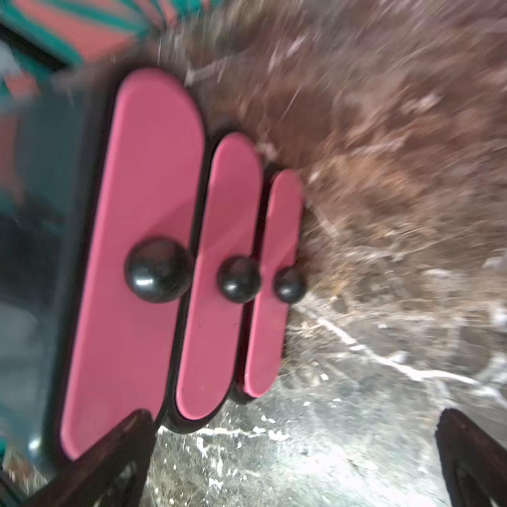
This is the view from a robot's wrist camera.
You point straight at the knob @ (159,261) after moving 0.06 metres to the left and 0.03 metres up.
